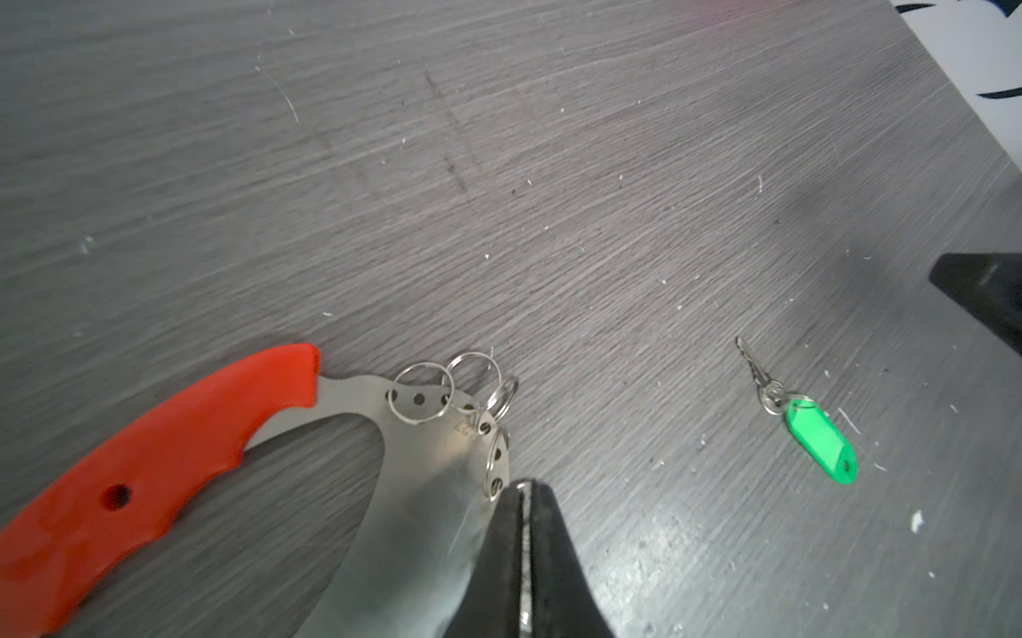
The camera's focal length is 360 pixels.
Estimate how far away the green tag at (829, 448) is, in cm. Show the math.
True size ~ 5.1 cm
Edge pixels: (789, 401), (854, 478)
Size in pixels = sqrt((854 - 789)**2 + (478 - 401)**2) = 101 px
Distance = focal length * true size / size in pixels = 360 * 5.1 / 101 = 18.2 cm
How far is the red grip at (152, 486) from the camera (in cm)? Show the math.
True size ~ 2.7 cm
Edge pixels: (110, 438), (176, 513)
Size in pixels = sqrt((176 - 110)**2 + (513 - 438)**2) = 100 px
Distance = focal length * true size / size in pixels = 360 * 2.7 / 100 = 9.7 cm
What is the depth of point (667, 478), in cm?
15.6
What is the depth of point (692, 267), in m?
0.192
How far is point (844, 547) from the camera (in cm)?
17.2
